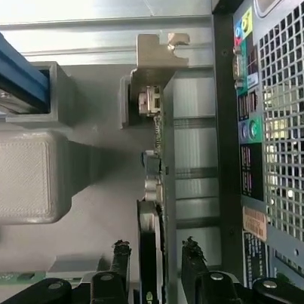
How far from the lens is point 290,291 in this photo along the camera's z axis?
3.73 inches

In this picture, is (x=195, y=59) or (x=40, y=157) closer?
(x=40, y=157)

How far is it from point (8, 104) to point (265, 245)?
0.651 ft

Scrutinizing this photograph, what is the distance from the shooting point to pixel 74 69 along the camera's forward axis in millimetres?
227

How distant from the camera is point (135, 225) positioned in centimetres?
22.9

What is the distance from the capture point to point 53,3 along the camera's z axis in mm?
231

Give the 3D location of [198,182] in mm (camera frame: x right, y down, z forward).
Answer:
(36, 24, 236)

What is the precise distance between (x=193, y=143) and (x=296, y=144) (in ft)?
0.32

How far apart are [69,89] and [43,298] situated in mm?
157

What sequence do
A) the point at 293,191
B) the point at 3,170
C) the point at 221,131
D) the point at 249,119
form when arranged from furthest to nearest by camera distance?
the point at 221,131
the point at 249,119
the point at 293,191
the point at 3,170

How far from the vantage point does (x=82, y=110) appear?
0.23 meters

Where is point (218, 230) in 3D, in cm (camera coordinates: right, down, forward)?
(5.3, 6.3, 23.6)

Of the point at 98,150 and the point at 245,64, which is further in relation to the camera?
the point at 98,150

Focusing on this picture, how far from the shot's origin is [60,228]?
22.4cm

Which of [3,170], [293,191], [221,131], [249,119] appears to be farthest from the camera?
[221,131]

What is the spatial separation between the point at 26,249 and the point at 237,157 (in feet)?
0.57

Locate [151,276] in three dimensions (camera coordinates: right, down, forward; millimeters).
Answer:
(0, 65, 152)

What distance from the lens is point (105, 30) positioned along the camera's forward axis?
0.766 ft

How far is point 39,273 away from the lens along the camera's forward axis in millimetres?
218

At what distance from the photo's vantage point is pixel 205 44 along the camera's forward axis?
9.32 inches

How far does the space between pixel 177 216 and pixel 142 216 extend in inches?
3.28

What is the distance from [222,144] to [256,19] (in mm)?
84

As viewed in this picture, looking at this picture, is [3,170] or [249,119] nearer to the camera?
[3,170]
